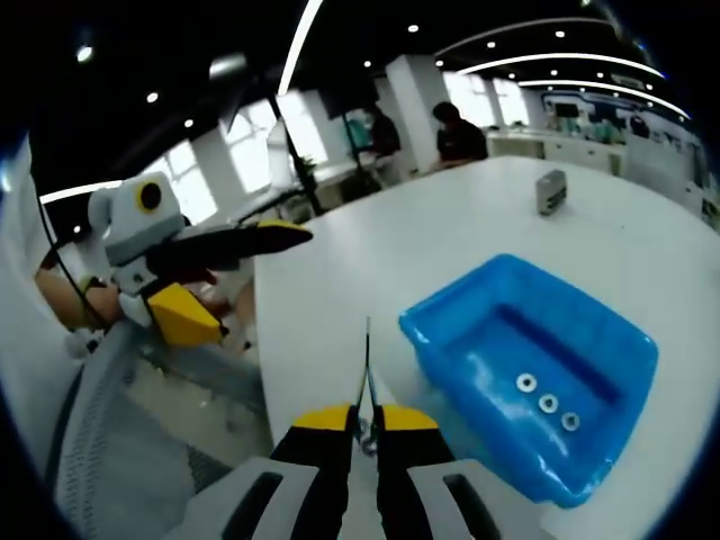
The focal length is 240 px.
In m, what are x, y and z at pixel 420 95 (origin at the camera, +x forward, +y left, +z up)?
(2.615, -0.844, 2.869)

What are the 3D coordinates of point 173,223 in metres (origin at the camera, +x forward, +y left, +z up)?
(0.150, 0.162, 0.055)

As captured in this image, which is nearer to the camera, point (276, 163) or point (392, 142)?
point (276, 163)

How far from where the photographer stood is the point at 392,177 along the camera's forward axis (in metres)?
2.108

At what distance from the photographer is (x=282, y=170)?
2.283 feet

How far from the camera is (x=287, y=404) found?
192mm

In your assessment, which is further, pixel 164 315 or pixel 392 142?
pixel 392 142

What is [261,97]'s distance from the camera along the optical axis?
267.5 cm

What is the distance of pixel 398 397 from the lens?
170 mm

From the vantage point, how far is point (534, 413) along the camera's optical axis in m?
0.115

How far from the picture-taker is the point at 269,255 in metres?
0.558

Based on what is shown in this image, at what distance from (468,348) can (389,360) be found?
70 mm

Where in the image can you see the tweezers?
[368, 366]

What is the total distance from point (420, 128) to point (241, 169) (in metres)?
2.910

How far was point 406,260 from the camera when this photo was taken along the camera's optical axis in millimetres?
337

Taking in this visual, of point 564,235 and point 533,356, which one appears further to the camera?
point 564,235

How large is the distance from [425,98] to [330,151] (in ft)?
5.962

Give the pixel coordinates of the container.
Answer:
(613, 324)

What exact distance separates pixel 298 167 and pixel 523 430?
36.89 inches
